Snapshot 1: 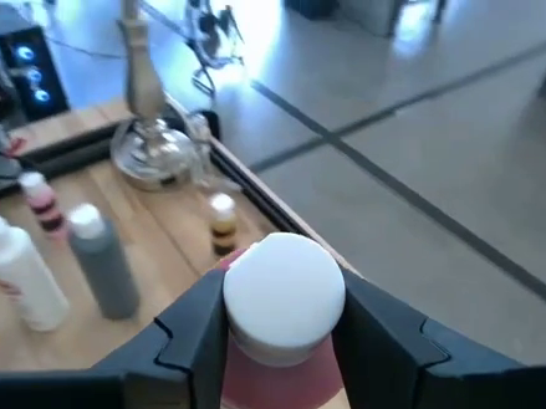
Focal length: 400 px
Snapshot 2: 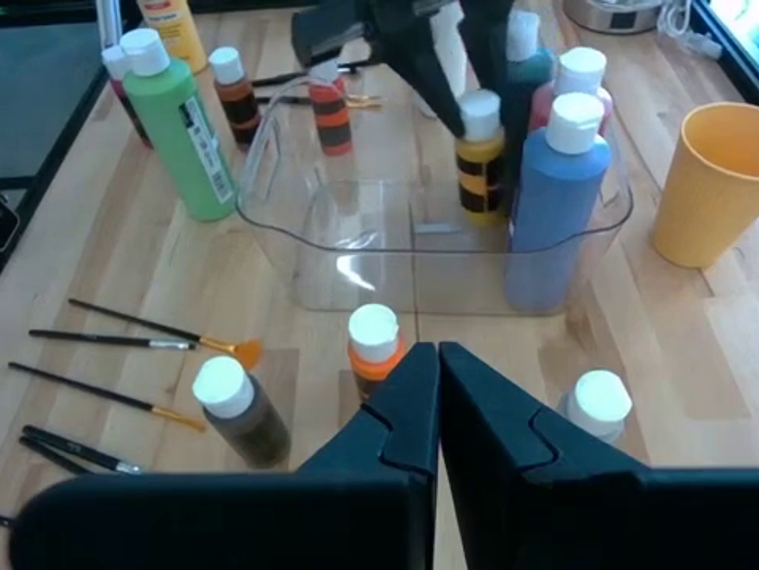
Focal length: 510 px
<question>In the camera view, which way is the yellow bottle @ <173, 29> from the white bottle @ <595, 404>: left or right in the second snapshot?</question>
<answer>left</answer>
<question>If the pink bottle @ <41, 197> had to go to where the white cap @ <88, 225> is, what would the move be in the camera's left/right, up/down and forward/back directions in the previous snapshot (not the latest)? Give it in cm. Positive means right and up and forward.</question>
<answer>(11.9, -3.6, -14.2)</answer>
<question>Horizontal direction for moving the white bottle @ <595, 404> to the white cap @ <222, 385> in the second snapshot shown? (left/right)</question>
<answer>left</answer>
